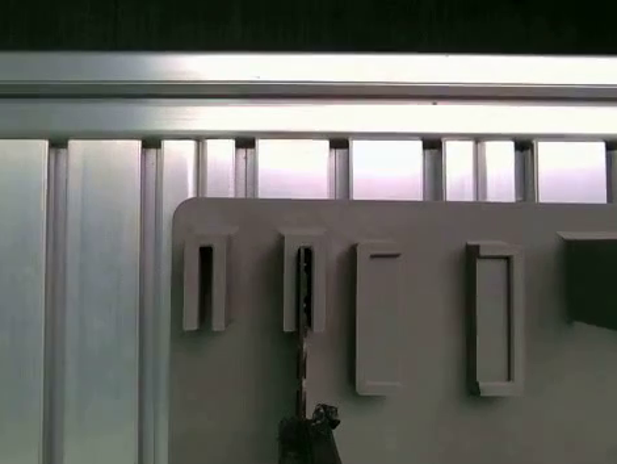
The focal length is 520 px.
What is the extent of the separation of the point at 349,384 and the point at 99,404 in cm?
10.3

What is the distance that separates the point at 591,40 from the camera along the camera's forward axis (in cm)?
110.1

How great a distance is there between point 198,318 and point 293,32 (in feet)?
3.12

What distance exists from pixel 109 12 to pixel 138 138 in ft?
3.08

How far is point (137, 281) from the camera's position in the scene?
8.30 inches

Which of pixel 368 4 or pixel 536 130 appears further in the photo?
pixel 368 4

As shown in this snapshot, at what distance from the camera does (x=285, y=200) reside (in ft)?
0.69

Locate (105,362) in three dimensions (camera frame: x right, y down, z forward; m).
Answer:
(-0.084, 0.054, 0.209)

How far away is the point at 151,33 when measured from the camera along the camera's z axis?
1005mm

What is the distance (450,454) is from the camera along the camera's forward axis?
21.5 cm

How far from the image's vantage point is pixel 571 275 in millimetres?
218

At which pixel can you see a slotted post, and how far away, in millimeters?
(303, 276), 189 millimeters

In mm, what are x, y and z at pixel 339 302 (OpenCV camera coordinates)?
(12, 28, 212)

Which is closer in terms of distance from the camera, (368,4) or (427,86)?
(427,86)

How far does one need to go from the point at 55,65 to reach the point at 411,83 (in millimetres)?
150

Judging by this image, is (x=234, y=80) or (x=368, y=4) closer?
(x=234, y=80)

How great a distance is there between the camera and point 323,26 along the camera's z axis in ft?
3.41

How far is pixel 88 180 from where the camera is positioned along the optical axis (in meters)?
0.21
